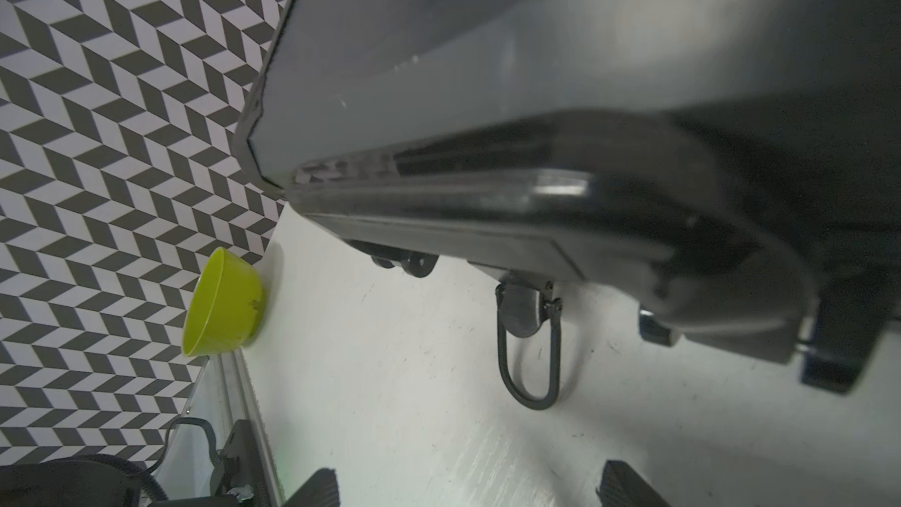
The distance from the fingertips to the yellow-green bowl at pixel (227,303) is 32.5 cm.
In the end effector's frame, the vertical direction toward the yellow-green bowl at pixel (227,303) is down.
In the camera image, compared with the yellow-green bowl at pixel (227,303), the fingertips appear lower.
